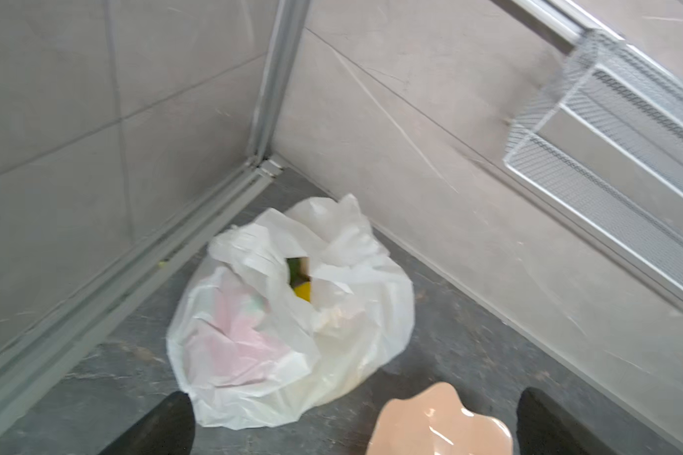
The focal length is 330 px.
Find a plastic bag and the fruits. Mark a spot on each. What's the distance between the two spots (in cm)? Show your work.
Plastic bag: at (294, 326), depth: about 35.4 cm
Fruits: at (301, 290), depth: about 39.2 cm
Offset in the image plane: about 2.9 cm
Depth offset = 39.2 - 35.4 = 3.8 cm
Total distance = sqrt(offset in the image plane^2 + depth offset^2) = sqrt(2.9^2 + 3.8^2) = 4.8 cm
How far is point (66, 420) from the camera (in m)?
0.333
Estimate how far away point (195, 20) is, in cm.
36.6
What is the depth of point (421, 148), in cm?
54.7
